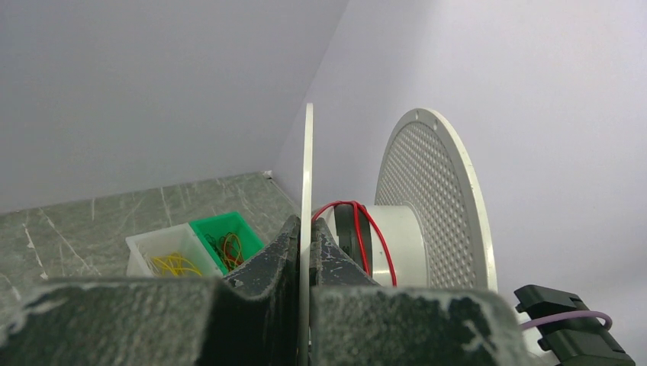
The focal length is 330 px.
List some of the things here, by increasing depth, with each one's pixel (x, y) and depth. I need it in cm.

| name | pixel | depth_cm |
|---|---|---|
| white plastic bin | [181, 239] | 67.3 |
| green plastic bin | [218, 226] | 73.6 |

